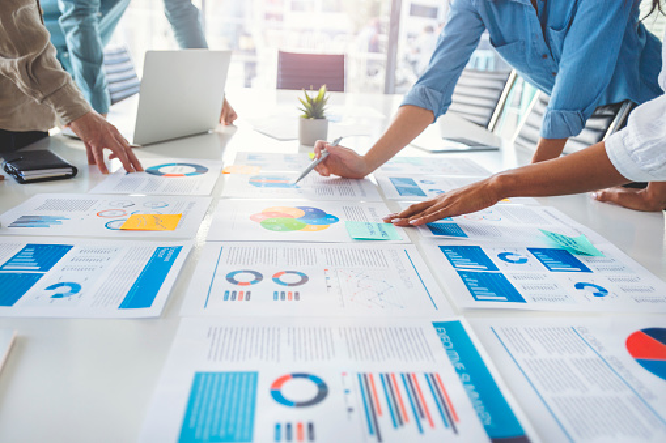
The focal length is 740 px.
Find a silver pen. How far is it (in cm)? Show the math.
Location: (317, 161)
Opposite edges: (293, 183), (342, 137)
Size in pixels = √((342 - 293)² + (183 - 137)²) = 67 px
Physical size ≈ 11.2 cm
Depth = focal length × physical size / size in pixels = 740 × 11.2 / 67 = 123.7 cm
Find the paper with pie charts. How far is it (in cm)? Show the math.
Location: (314, 281)
Opposite edges: (191, 281), (437, 286)
Size in pixels = √((437 - 191)² + (286 - 281)²) = 246 px
Physical size ≈ 28.8 cm
Depth = focal length × physical size / size in pixels = 740 × 28.8 / 246 = 86.6 cm
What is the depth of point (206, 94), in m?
1.534
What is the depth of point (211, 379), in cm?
70.3
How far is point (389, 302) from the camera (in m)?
0.833
